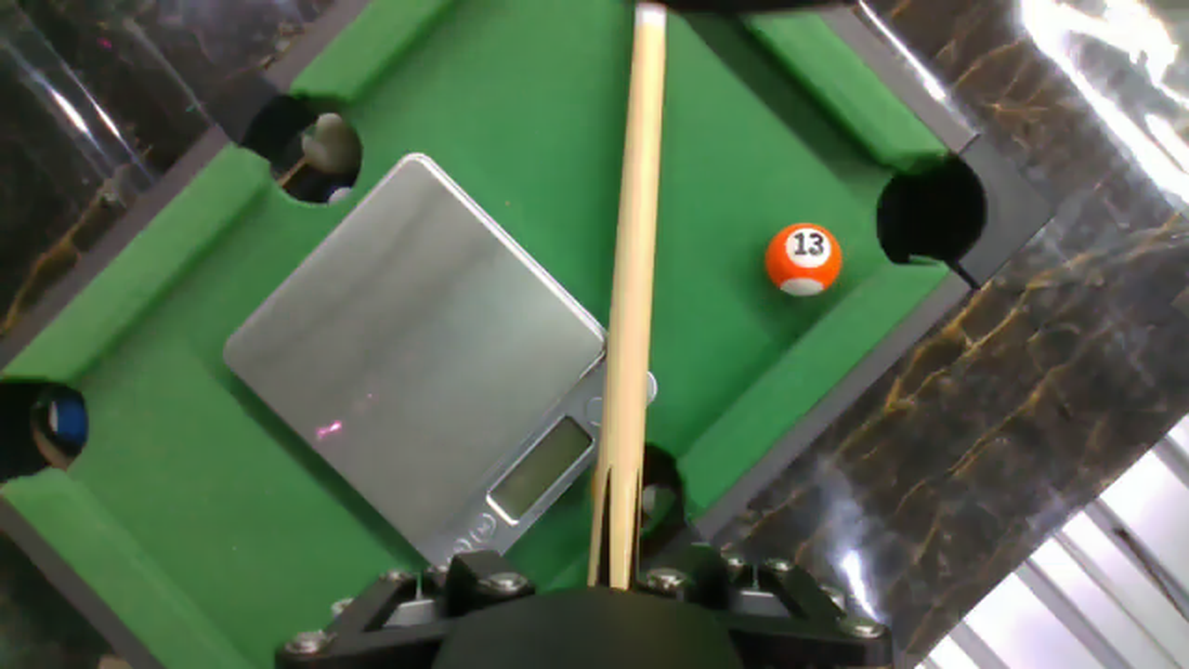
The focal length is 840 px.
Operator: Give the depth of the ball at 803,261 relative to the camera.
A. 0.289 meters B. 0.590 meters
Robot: A.
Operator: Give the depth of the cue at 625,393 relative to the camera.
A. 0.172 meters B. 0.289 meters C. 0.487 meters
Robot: B.
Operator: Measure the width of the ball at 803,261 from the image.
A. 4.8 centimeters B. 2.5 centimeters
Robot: B.
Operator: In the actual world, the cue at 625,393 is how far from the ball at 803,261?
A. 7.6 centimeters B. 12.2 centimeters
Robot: A.
